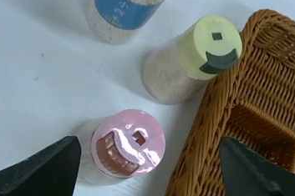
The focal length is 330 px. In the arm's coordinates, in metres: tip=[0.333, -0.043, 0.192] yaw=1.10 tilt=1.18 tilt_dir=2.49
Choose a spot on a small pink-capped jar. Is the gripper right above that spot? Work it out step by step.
Small pink-capped jar: at (125, 146)
Where the gripper would land: (103, 160)
Offset right in the image ≈ 0.012 m
Offset up in the image ≈ 0.009 m
Image right, in the arm's axes = (cos(yaw), sin(yaw)) = (cos(1.10), sin(1.10)) = (0.454, 0.891)
Image up, in the arm's axes = (-sin(yaw), cos(yaw)) = (-0.891, 0.454)
Move = offset right · image right + offset up · image up = 0.012 · (0.454, 0.891) + 0.009 · (-0.891, 0.454) = (-0.003, 0.015) m
Goal = tip + move = (0.333, -0.043) + (-0.003, 0.015) = (0.330, -0.028) m
Length of the move = √((-0.003)² + 0.015²) = 0.015 m
Lined up (within 0.02 m)? 0.015 < 0.02, so yes
